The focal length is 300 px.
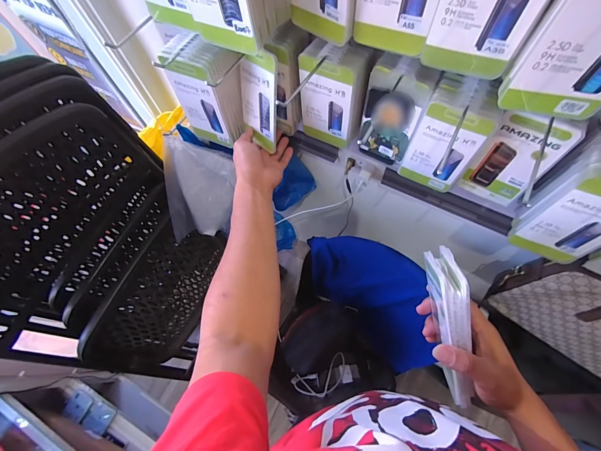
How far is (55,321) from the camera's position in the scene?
705mm

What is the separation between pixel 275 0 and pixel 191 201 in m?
0.54

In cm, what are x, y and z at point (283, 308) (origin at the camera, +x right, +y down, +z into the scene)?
(-8.2, 40.4, 146.4)

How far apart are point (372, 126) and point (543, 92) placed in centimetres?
24.0

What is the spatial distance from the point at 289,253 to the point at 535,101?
4.137 feet

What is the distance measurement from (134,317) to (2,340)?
254mm

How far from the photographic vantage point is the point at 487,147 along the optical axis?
1.428 ft

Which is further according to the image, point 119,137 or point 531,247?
point 119,137

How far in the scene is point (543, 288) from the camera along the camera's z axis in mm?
590

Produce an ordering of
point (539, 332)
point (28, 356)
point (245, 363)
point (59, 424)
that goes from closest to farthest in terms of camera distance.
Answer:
point (245, 363), point (28, 356), point (539, 332), point (59, 424)

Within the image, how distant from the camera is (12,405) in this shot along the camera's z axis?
84.1 centimetres

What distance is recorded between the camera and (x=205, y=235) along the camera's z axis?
2.951 feet

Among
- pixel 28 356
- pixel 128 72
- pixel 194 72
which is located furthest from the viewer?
pixel 128 72

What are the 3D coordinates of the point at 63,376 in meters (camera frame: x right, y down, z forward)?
(-0.817, 0.520, 1.043)

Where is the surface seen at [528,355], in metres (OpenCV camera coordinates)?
(0.637, 0.363, 0.846)

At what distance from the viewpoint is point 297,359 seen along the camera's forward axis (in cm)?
78.0

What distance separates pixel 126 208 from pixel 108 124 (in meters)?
0.27

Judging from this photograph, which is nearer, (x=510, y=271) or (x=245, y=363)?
(x=245, y=363)

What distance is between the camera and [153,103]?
0.90 m

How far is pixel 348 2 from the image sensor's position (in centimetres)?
33.3

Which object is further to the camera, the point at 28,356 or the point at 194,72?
the point at 28,356

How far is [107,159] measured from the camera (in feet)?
2.24

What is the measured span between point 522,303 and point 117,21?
1.13m
